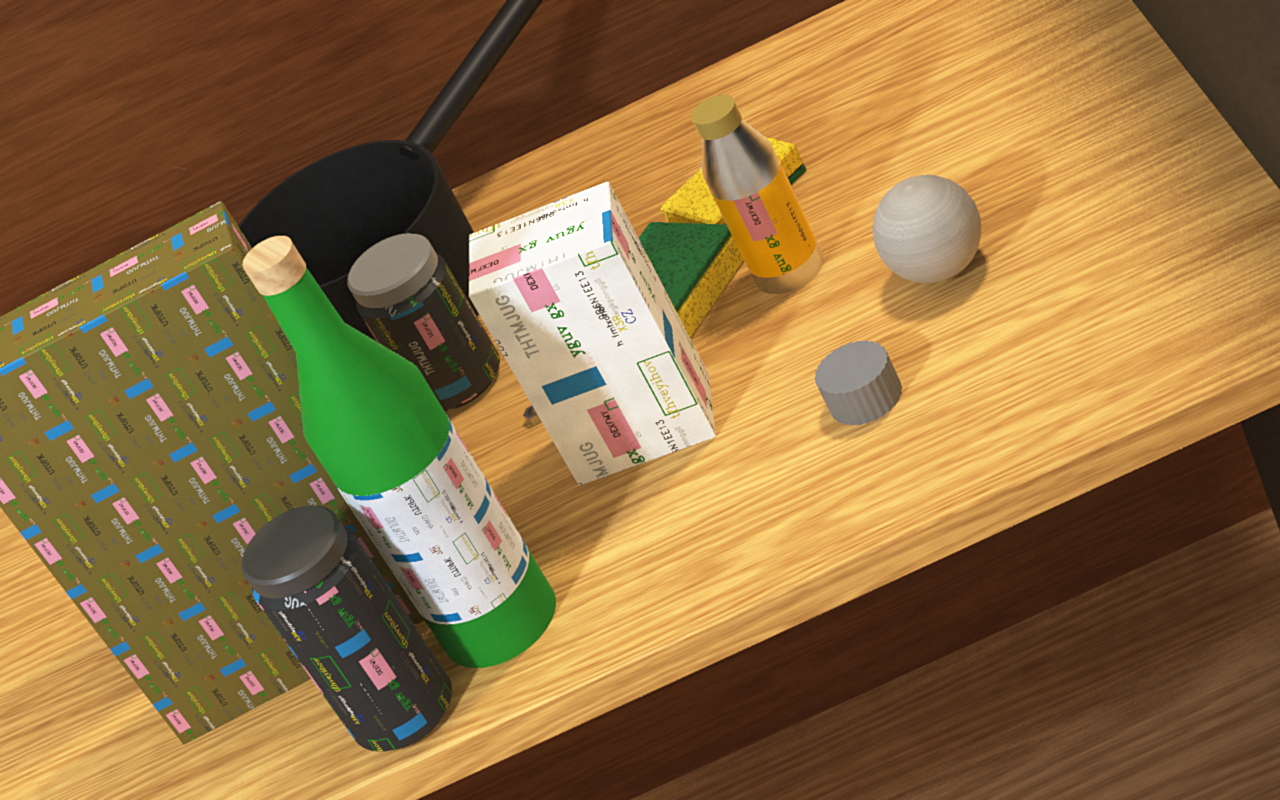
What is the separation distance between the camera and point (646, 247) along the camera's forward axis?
1783mm

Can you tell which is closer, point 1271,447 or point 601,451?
point 601,451

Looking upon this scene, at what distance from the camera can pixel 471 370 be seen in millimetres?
1769

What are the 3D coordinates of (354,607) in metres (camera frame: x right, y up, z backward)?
(-0.162, -0.118, -1.483)

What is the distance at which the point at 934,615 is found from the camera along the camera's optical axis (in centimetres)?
248.5

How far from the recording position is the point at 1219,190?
162.8cm

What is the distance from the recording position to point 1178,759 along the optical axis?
7.572 ft

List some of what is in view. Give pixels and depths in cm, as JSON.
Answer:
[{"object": "ball", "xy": [926, 229], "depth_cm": 162.7}, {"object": "box", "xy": [591, 334], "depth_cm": 159.4}]

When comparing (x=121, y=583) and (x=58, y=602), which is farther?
(x=58, y=602)

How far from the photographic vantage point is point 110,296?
1.47 metres

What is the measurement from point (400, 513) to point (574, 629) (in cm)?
14.2

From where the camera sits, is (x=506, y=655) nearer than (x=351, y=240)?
Yes

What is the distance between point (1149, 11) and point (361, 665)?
70.8cm

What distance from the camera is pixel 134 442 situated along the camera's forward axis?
1.51m

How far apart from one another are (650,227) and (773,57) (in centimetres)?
23.0

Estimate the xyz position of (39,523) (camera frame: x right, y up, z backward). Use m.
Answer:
(-0.350, -0.072, -1.522)

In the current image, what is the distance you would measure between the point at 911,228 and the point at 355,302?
15.91 inches

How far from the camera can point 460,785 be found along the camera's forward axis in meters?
2.49
